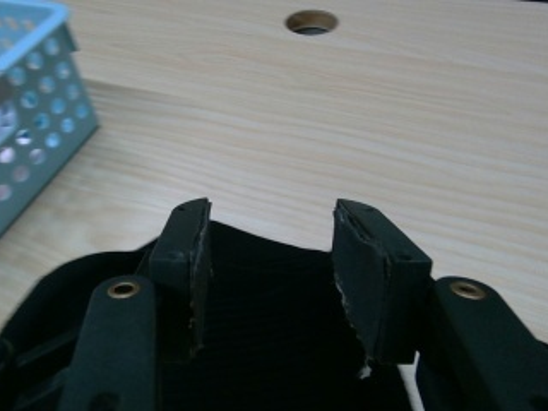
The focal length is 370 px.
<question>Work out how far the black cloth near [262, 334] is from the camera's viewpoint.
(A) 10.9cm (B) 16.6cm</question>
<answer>B</answer>
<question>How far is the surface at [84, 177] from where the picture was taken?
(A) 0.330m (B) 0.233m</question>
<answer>B</answer>
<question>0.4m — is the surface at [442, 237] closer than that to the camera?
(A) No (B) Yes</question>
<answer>B</answer>
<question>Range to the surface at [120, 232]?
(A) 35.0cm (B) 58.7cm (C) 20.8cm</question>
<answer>C</answer>
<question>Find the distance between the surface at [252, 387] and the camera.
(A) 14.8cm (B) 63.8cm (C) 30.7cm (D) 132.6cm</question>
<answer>A</answer>
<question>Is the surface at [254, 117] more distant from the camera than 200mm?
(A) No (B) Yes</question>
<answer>B</answer>
